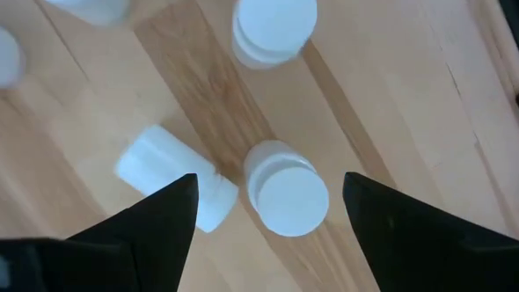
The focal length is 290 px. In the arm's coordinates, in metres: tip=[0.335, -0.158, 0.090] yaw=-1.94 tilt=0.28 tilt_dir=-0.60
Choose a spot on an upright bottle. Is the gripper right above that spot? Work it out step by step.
Upright bottle: at (288, 192)
Spot straight below the gripper: (263, 169)
Offset right in the image ≈ 0.011 m
Offset up in the image ≈ -0.010 m
Image right, in the arm's axes = (cos(yaw), sin(yaw)) = (cos(-1.94), sin(-1.94)) = (-0.361, -0.933)
Image up, in the arm's axes = (-sin(yaw), cos(yaw)) = (0.933, -0.361)
Move = offset right * image right + offset up * image up = 0.011 * (-0.361, -0.933) + (-0.010) * (0.933, -0.361) = (-0.013, -0.007) m
Goal = tip + move = (0.335, -0.158) + (-0.013, -0.007) = (0.322, -0.165) m
Length of the move = sqrt((-0.013)^2 + (-0.007)^2) = 0.015 m
Lined up (within 0.02 m)? 0.015 < 0.02, so yes
